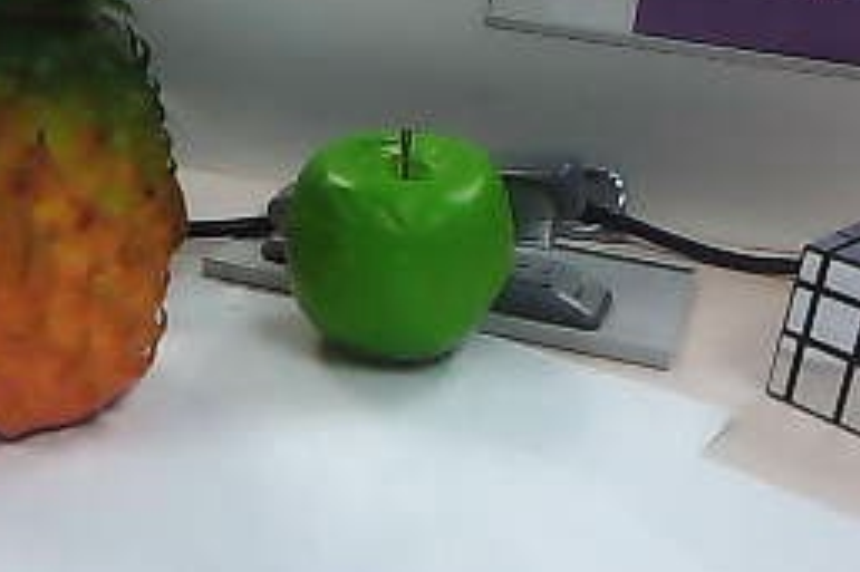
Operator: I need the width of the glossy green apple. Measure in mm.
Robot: 75 mm
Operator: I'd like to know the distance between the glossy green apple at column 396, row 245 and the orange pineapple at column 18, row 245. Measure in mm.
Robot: 127 mm
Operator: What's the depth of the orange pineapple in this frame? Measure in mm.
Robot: 427 mm
